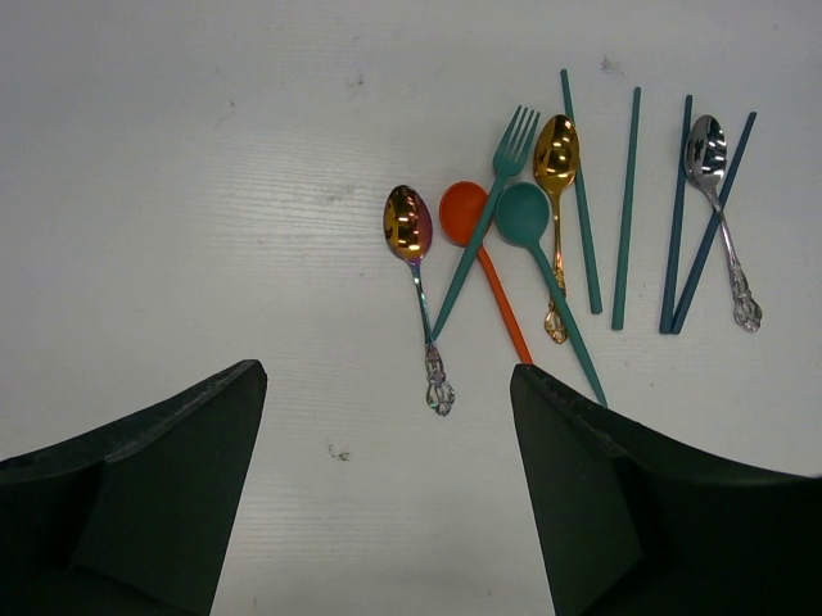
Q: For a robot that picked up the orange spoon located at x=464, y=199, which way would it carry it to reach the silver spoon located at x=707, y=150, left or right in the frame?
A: Right
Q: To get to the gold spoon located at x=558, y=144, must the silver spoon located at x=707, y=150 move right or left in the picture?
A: Left
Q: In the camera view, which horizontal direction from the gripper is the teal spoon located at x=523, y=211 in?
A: Right
